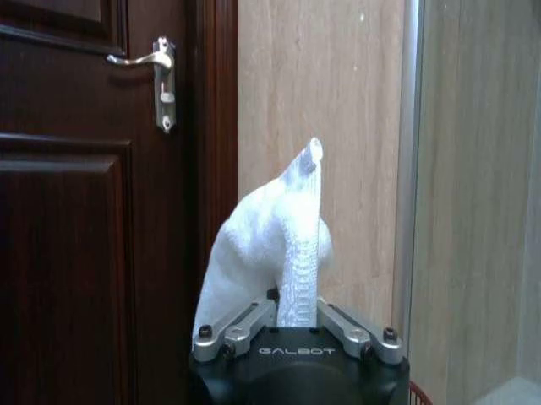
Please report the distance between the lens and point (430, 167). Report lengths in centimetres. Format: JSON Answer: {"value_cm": 81.5}
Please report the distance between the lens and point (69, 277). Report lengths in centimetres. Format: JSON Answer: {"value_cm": 52.5}
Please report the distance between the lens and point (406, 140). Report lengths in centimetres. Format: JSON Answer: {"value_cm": 75.2}
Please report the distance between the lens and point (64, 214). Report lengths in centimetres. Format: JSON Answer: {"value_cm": 51.4}
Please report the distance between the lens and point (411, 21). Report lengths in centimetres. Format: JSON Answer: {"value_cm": 73.9}
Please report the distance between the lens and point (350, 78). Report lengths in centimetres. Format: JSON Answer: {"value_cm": 67.4}
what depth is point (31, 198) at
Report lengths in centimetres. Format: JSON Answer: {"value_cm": 49.1}
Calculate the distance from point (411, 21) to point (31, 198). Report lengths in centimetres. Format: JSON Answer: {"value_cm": 91.4}
